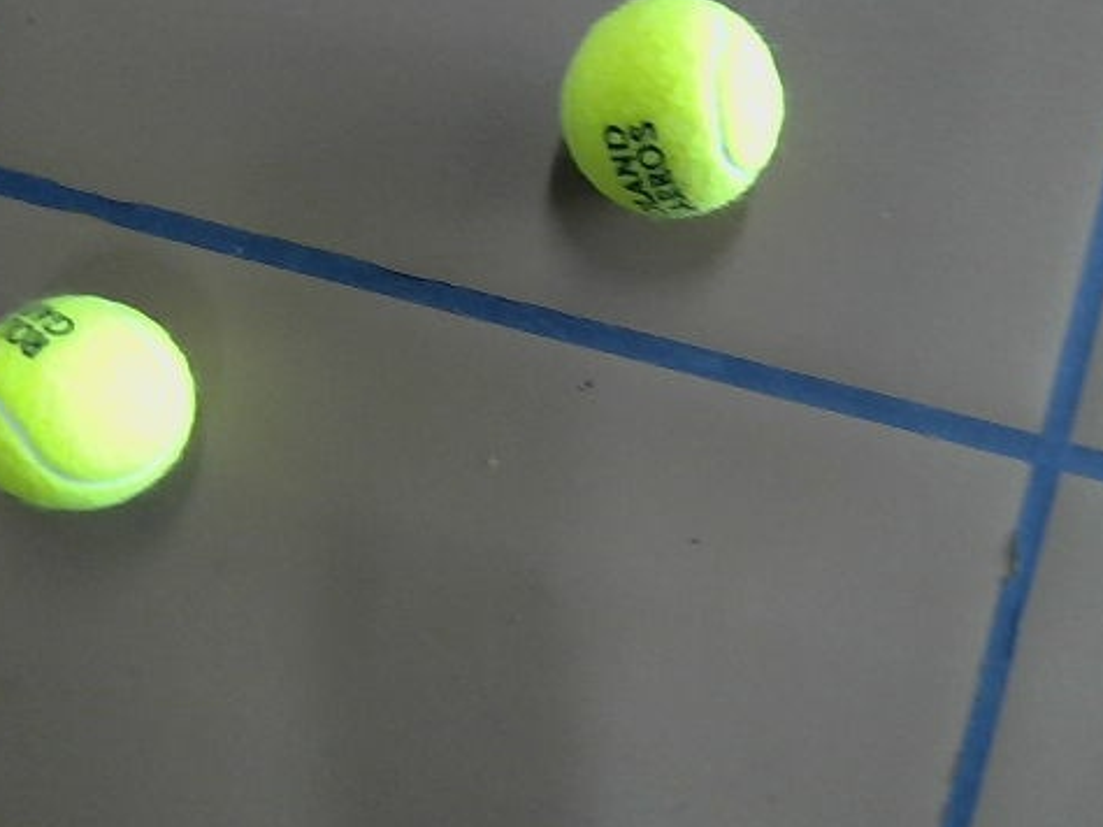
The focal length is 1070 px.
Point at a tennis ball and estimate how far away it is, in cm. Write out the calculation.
Location: (75, 400)
Edge pixels: (74, 296), (74, 509)
Span in pixels = 509 - 296 = 213 px
Real span ≈ 6.6 cm
Depth = focal length × real span / span in pixels = 1070 × 6.6 / 213 = 33.2 cm
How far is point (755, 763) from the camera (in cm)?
37.0
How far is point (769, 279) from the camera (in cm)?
37.1
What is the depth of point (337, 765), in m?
0.375
